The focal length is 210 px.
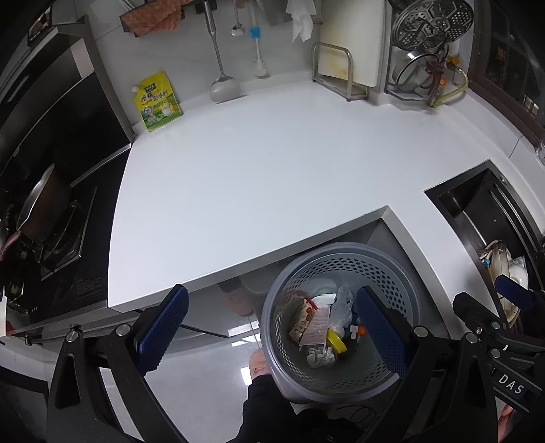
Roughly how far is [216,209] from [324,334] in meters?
0.345

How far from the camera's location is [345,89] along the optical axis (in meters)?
0.511

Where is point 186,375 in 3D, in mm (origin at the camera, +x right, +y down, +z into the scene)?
(-453, 783, 834)

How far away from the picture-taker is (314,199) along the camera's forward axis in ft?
1.046

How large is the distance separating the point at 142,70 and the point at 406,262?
0.847m

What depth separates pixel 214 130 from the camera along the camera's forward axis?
475mm

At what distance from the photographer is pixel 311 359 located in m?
0.376

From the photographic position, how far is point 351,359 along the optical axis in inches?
16.54

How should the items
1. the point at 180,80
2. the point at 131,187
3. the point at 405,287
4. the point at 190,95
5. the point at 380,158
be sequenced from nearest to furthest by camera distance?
the point at 405,287 → the point at 380,158 → the point at 131,187 → the point at 180,80 → the point at 190,95

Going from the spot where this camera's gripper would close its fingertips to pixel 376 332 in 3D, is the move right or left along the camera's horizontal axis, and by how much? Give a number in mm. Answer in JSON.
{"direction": "right", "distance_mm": 50}

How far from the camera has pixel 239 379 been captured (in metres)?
0.826

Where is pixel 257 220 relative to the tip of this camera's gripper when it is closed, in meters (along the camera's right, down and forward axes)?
(-0.022, -0.045, 0.177)

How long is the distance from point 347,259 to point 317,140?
248 mm

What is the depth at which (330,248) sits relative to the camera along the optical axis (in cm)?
33.9

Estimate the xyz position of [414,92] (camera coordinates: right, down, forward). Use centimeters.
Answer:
(48.0, -45.8, 46.8)

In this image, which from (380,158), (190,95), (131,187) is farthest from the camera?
(190,95)

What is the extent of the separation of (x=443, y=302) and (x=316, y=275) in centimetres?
25.5

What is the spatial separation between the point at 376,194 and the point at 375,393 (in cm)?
32.1

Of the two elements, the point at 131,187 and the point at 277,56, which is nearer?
the point at 131,187

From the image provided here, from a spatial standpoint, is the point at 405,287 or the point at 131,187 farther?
the point at 131,187

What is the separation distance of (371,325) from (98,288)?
15.95 inches

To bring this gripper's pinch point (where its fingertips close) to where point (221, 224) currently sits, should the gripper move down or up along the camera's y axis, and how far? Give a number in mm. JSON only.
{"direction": "up", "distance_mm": 40}

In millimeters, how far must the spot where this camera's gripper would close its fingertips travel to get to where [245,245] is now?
161

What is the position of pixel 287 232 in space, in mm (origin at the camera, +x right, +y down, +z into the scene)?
(22, 6, 291)

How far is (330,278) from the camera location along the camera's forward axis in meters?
0.437

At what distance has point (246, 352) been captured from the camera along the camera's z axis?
0.902m

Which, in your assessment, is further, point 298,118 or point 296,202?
point 298,118
